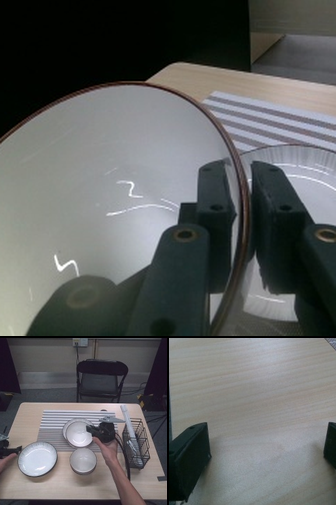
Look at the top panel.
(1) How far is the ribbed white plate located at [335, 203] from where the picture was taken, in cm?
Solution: 27.2 cm.
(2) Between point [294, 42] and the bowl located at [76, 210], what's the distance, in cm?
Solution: 217.9 cm.
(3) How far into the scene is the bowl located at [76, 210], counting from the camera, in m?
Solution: 0.193 m.
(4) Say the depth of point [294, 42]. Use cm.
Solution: 196.4 cm.
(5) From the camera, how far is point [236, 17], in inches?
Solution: 52.1 in.
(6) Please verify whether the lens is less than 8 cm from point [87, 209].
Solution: No.
